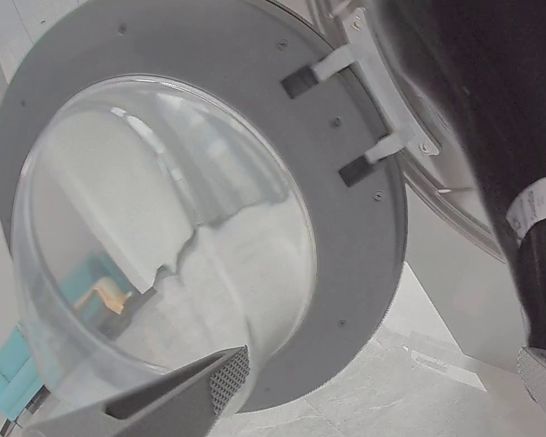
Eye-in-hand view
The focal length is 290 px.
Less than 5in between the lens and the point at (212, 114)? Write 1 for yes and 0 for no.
0

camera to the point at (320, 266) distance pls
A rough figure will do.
9in.

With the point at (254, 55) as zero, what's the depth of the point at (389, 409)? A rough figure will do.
10in.

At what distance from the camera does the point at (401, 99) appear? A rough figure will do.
8in.

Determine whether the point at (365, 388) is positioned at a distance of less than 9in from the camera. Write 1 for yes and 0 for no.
0

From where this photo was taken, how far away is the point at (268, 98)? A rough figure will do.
8in.

